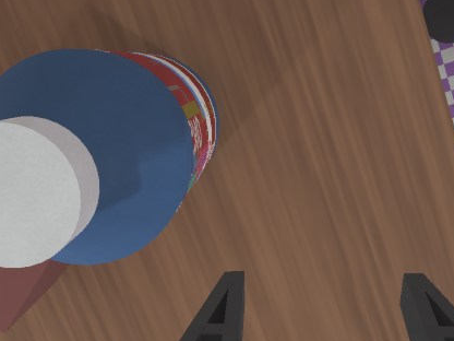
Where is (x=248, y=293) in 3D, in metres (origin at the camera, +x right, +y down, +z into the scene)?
(0.010, 0.058, 0.271)

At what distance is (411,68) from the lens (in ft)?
0.81

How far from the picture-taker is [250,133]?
257mm

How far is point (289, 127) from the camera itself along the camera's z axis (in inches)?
10.06

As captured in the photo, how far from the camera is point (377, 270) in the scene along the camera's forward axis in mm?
264

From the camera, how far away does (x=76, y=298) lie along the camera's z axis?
0.912 feet

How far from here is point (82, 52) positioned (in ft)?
0.51

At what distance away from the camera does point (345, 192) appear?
25.9 centimetres

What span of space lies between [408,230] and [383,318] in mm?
44

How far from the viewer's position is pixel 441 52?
3.089 ft

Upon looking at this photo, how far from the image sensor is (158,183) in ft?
0.50

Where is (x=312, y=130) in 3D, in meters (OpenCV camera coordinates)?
(0.038, -0.018, 0.255)

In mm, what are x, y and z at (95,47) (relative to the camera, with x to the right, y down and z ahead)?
(-56, -53, 256)
